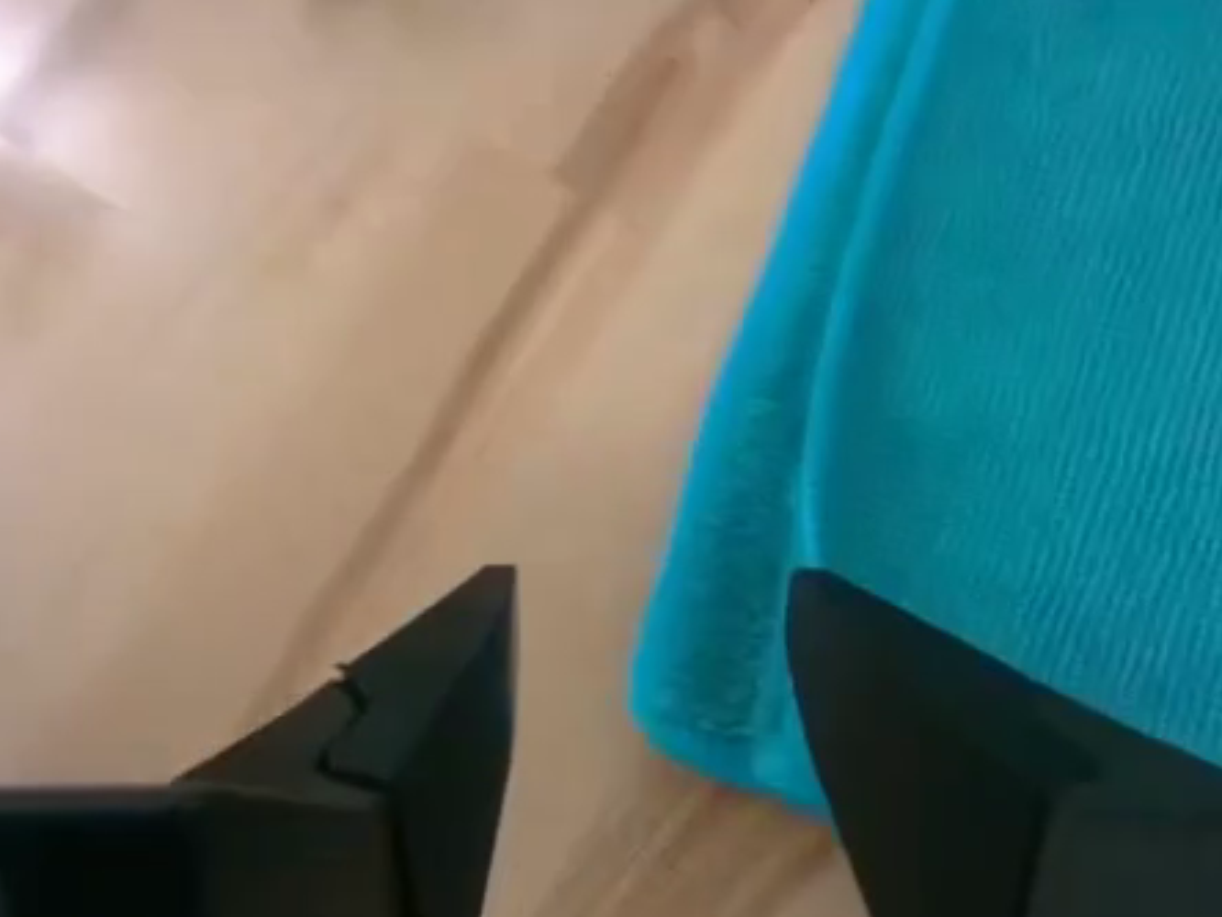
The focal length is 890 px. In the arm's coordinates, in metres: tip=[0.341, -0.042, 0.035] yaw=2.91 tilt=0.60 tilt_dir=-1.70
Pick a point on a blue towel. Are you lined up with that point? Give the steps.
Blue towel: pixel (1077, 411)
Going straight down, the gripper lands at: (654, 619)
Offset right in the image: about 0.063 m
Offset up in the image: about 0.029 m
Image right, in the arm's axes = (cos(yaw), sin(yaw)) = (cos(2.91), sin(2.91)) = (-0.973, 0.230)
Image up, in the arm's axes = (-sin(yaw), cos(yaw)) = (-0.230, -0.973)
Move = offset right * image right + offset up * image up = 0.063 * (-0.973, 0.230) + 0.029 * (-0.230, -0.973) = (-0.068, -0.014) m
New position = tip + move = (0.341, -0.042) + (-0.068, -0.014) = (0.273, -0.056) m
Distance to move = sqrt((-0.068)^2 + (-0.014)^2) = 0.069 m
Lined up (within 0.02 m)? 0.069 >= 0.02, so no
